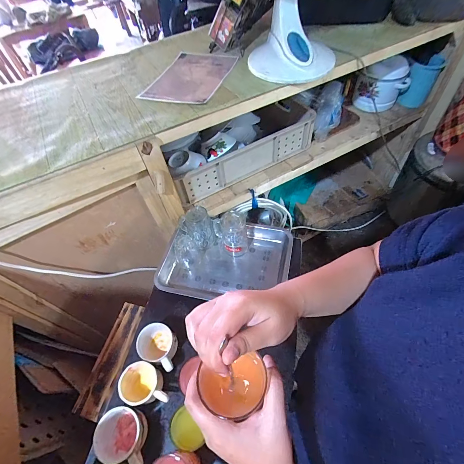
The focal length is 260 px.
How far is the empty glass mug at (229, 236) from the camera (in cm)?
73.9
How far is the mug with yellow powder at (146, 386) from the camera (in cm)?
56.0
